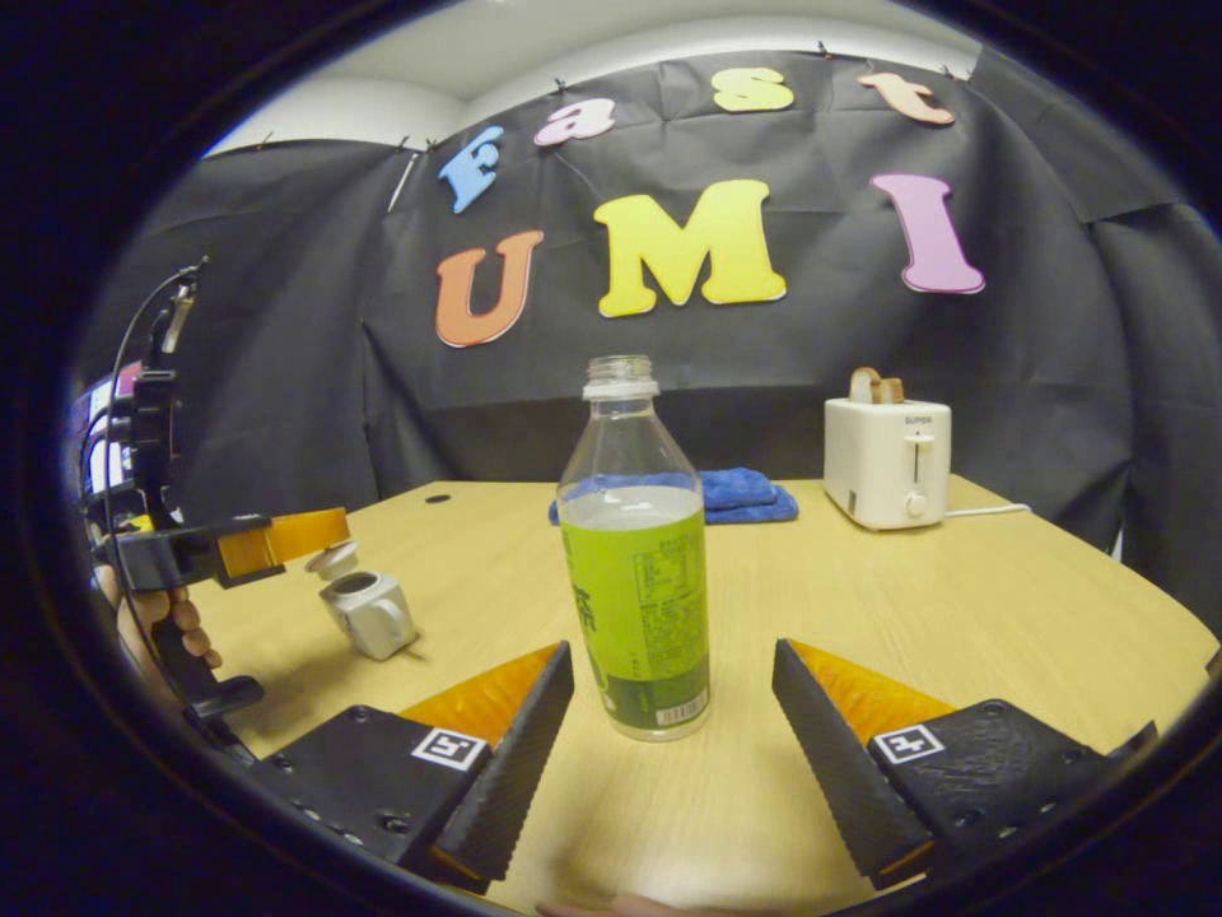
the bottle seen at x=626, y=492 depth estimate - 15.2 cm
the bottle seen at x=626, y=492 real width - 5.6 cm
